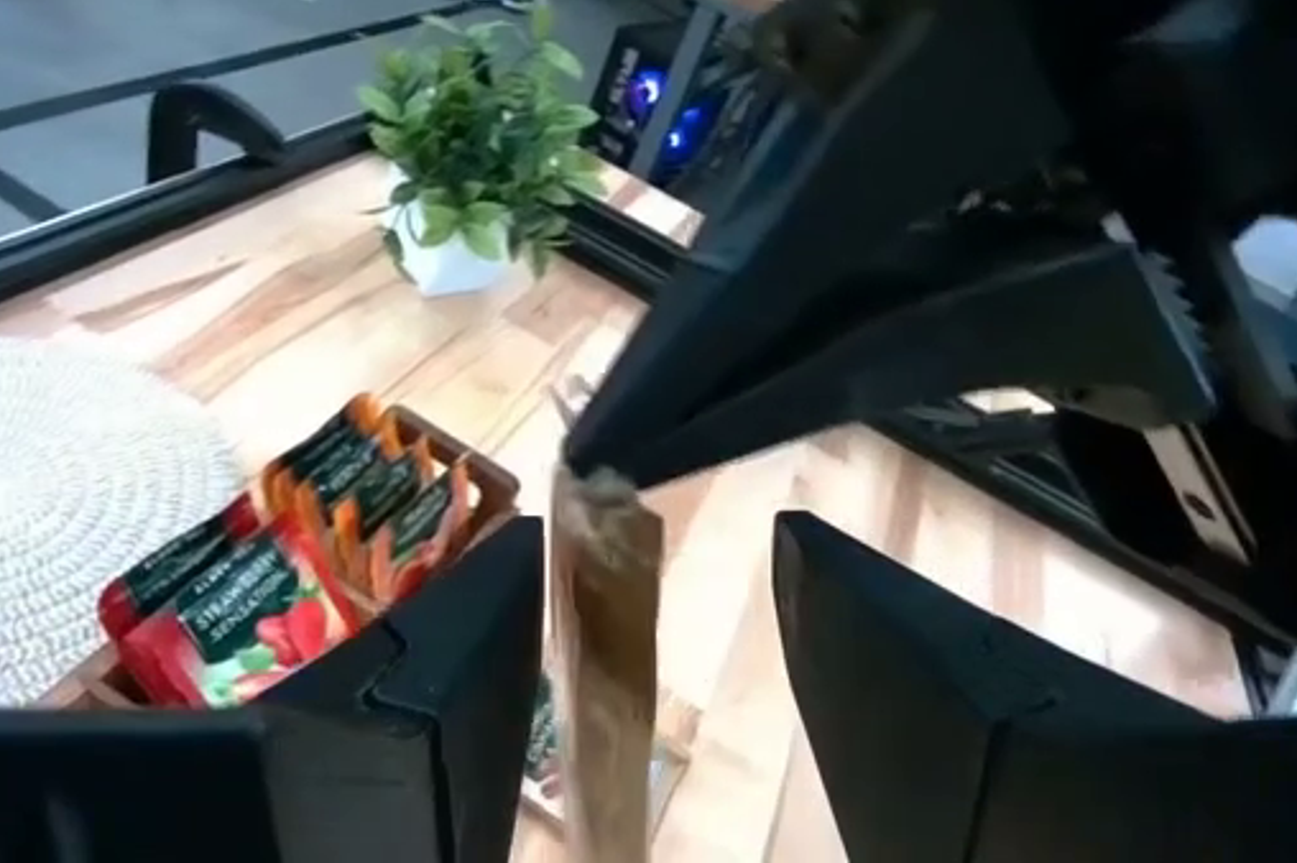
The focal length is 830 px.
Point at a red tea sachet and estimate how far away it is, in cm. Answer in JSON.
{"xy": [134, 596], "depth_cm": 26.1}
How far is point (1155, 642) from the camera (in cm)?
53.2
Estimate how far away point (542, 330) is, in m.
0.558
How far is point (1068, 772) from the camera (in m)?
0.050
